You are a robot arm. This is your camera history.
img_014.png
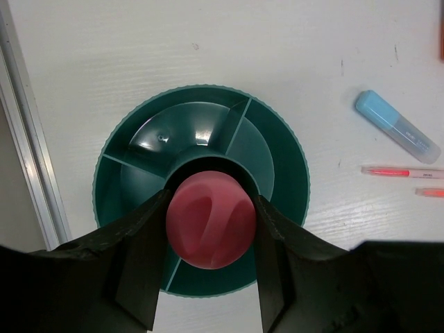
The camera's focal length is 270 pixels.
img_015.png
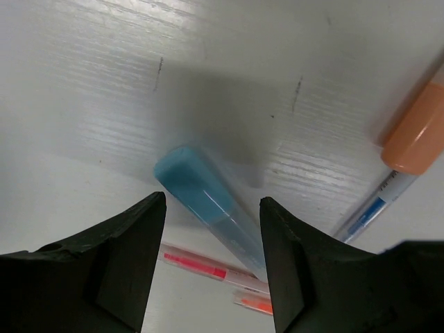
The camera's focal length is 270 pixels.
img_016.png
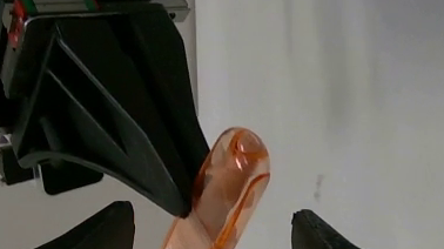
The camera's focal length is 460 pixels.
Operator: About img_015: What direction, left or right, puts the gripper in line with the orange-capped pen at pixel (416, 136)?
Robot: Right
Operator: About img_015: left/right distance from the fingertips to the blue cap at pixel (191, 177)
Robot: 0.009 m to the left
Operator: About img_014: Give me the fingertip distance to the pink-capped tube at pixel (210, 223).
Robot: 0.030 m
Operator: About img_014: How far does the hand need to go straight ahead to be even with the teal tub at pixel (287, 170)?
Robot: 0.056 m
